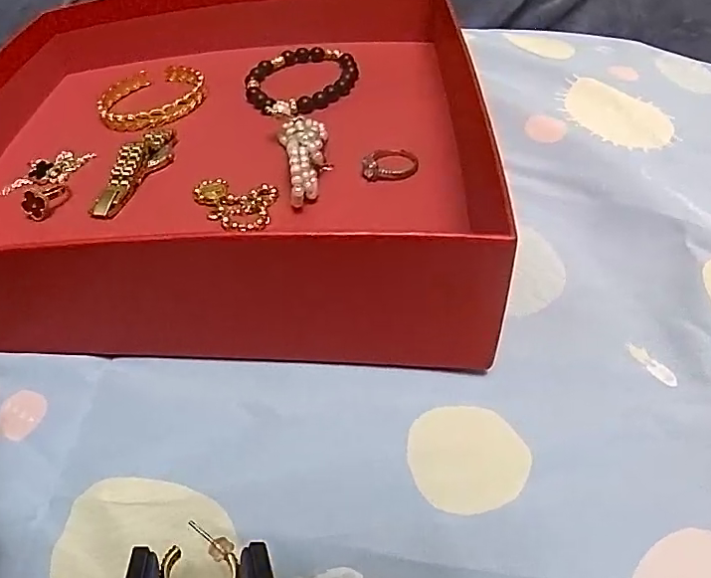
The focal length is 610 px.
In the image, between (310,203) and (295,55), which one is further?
(295,55)

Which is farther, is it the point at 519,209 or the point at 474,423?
the point at 519,209

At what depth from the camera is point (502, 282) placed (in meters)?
0.151

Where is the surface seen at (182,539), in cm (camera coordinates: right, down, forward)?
(-4.3, 6.4, 14.2)

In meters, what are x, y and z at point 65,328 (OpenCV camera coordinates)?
(-0.090, 0.011, 0.177)

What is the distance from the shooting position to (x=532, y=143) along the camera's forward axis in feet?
0.859

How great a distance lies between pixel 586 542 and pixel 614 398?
0.159 ft

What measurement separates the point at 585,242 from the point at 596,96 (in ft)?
0.432

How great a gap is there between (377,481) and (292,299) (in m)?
0.053

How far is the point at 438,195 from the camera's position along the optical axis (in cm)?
23.5

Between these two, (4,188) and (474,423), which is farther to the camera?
(4,188)

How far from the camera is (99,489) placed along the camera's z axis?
151 mm

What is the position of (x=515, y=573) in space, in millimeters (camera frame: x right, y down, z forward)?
(43, 67, 137)

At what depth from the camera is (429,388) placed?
0.580 feet

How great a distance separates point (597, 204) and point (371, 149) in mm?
97

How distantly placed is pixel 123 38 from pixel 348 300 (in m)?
0.276

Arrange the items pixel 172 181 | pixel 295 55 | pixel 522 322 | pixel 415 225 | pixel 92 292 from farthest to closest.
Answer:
pixel 295 55, pixel 172 181, pixel 415 225, pixel 522 322, pixel 92 292

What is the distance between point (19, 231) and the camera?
0.238m

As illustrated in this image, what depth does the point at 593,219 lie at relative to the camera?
23.1 cm

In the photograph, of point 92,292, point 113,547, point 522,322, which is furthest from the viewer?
point 522,322

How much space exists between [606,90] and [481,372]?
22.1 cm

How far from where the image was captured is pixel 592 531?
145mm

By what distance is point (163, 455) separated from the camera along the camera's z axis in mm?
160
